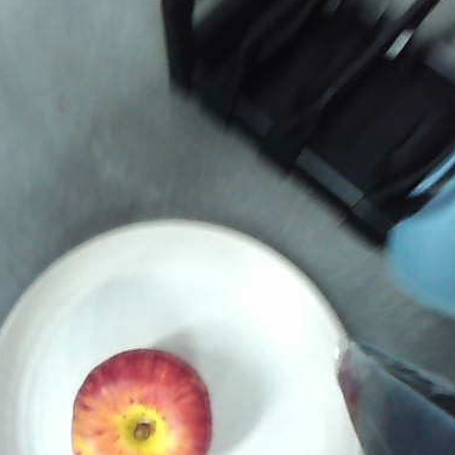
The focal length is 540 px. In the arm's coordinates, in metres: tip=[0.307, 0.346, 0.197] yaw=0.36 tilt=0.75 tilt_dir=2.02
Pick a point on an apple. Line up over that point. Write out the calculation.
Apple: at (141, 421)
Where the gripper would land: (171, 398)
Error right in the image ~ -0.013 m
Error up in the image ~ -0.010 m
Image right, in the arm's axes = (cos(yaw), sin(yaw)) = (cos(0.36), sin(0.36)) = (0.936, 0.352)
Image up, in the arm's axes = (-sin(yaw), cos(yaw)) = (-0.352, 0.936)
Move = error right * image right + error up * image up = -0.013 * (0.936, 0.352) + (-0.010) * (-0.352, 0.936) = (-0.009, -0.014) m
Target = tip + move = (0.307, 0.346) + (-0.009, -0.014) = (0.298, 0.332) m
Length of the move = sqrt((-0.009)**2 + (-0.014)**2) = 0.017 m
Lined up before moving (within 0.02 m)? 0.017 < 0.02, so yes
